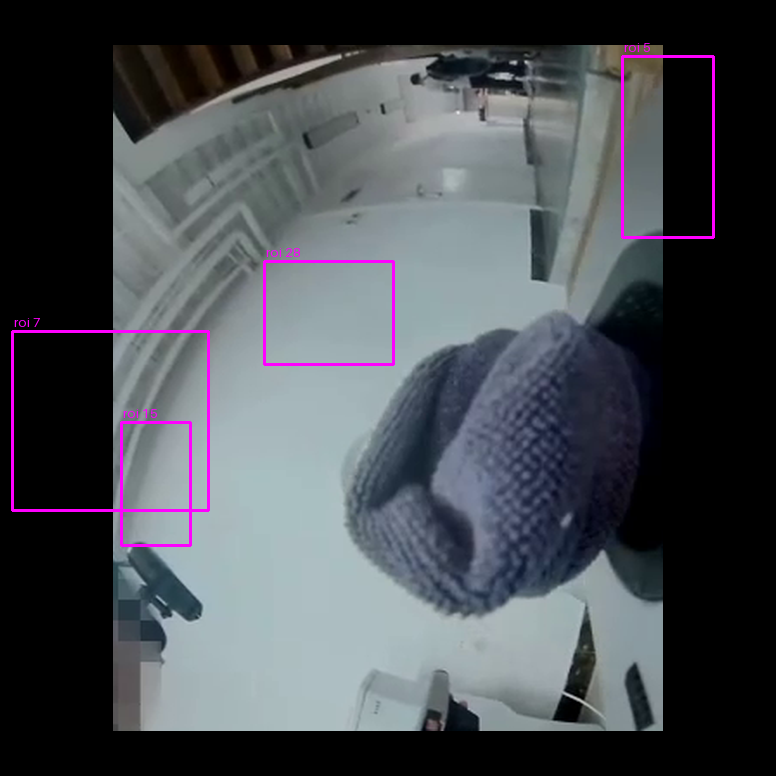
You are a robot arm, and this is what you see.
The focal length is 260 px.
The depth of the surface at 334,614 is 0.8 metres.
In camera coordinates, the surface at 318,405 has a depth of 1.2 metres.
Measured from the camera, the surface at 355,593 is 0.8 metres away.
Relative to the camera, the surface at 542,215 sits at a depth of 1.5 metres.
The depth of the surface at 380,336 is 1.3 metres.
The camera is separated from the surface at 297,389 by 1.3 metres.
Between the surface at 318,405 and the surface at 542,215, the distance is 1.9 metres.
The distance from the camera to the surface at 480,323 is 1.2 metres.
